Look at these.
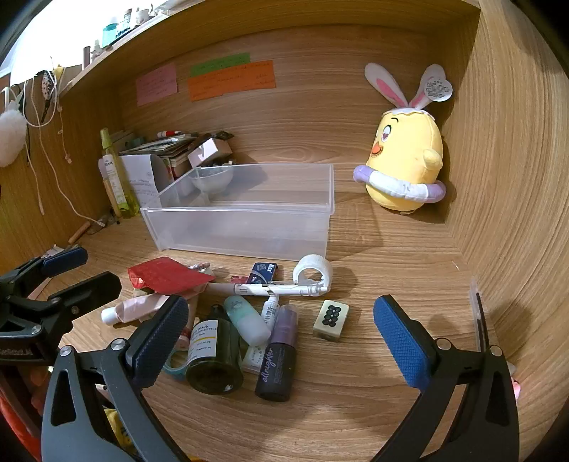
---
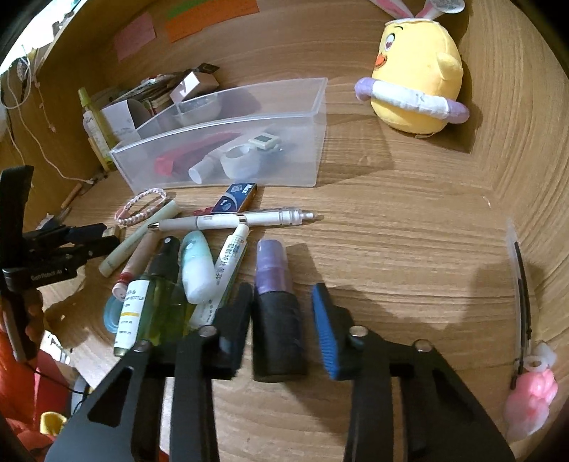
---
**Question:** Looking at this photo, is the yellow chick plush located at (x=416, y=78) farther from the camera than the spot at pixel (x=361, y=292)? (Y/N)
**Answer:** Y

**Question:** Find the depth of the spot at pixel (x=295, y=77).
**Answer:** 32.6 centimetres

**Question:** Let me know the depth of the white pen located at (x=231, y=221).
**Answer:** 16.5 centimetres

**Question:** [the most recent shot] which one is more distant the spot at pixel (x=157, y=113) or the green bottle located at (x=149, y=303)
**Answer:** the spot at pixel (x=157, y=113)

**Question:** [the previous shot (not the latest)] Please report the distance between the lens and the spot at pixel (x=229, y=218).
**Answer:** 24.6 centimetres

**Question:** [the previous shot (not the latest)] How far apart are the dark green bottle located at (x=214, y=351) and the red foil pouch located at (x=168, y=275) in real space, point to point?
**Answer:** 10.8 centimetres

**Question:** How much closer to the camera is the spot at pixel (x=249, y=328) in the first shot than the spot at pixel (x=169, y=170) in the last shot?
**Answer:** 5.1 centimetres

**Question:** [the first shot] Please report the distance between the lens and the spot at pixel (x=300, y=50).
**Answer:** 31.2 centimetres

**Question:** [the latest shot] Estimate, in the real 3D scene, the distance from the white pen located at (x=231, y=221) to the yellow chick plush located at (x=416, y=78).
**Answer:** 24.6 centimetres

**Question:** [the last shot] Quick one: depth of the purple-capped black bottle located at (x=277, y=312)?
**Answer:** 9.8 centimetres

